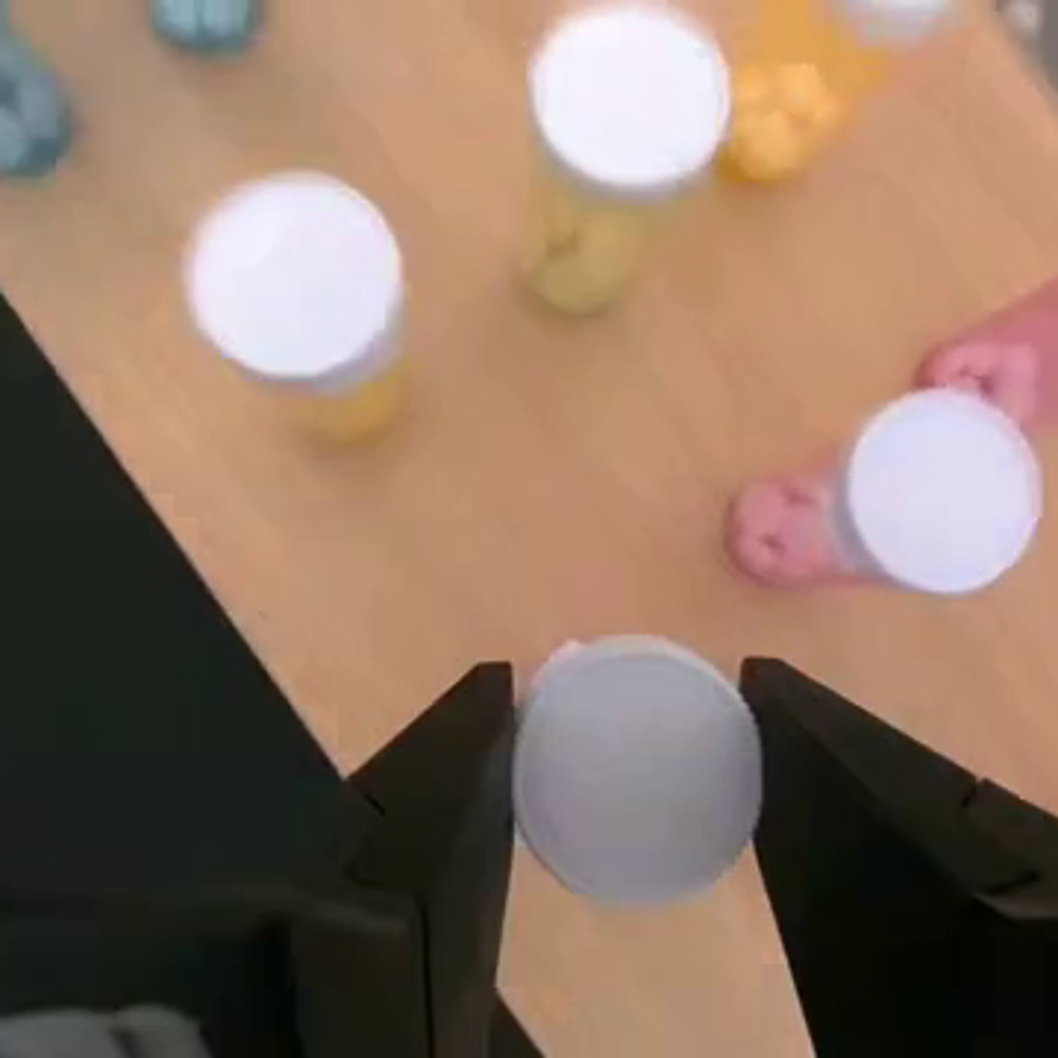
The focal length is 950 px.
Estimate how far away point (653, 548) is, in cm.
18.2
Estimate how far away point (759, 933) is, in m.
0.178
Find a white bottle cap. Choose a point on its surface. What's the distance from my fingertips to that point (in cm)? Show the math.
Where the fingertips would meet: at (622, 696), depth ≈ 10.9 cm
White bottle cap: at (627, 63), depth ≈ 12.3 cm
Forward = object depth - fingertip depth = 12.3 - 10.9 = 1.4 cm
Right of the fingertips ≈ 0.2 cm
Down from the fingertips ≈ -8.0 cm
Straight-line distance = √(forward² + right² + down²) = √(1.4² + 0.2² + (-8.0)²) = 8.1 cm
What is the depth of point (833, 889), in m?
0.078
